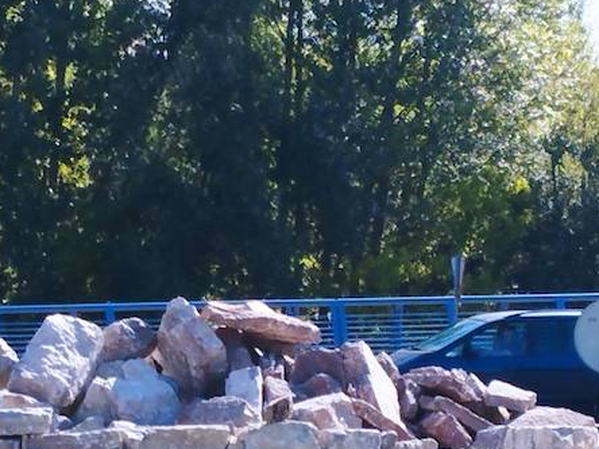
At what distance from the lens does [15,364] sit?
17727 mm

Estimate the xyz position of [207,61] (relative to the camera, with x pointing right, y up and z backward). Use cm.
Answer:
(-206, 364, -4357)

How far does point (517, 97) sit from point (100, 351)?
29261 mm

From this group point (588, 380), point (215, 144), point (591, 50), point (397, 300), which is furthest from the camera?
point (591, 50)

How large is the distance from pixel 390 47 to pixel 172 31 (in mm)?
5246

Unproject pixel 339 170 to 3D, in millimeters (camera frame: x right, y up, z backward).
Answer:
(894, 1226, -44790)

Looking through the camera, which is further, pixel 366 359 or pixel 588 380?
pixel 588 380

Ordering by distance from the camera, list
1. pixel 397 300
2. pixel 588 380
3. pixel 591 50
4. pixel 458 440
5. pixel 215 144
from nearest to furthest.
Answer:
pixel 458 440, pixel 588 380, pixel 397 300, pixel 215 144, pixel 591 50

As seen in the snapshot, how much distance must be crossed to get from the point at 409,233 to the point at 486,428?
2971 cm

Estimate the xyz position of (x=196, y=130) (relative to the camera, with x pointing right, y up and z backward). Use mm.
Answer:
(-2349, 2154, -44486)

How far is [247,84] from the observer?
4411 cm

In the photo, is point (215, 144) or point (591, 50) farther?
point (591, 50)

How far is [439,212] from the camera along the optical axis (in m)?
47.5

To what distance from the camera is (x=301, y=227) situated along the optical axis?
151 ft

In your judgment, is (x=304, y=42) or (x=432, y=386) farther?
(x=304, y=42)

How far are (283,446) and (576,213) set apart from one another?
33.6 m

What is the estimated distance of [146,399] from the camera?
17529mm

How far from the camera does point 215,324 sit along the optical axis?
18589 millimetres

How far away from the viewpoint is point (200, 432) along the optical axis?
1579 cm

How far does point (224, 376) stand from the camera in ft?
59.6

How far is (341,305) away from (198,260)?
35.5 feet

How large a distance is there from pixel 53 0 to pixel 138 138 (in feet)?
12.5

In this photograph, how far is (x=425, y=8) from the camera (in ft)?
150
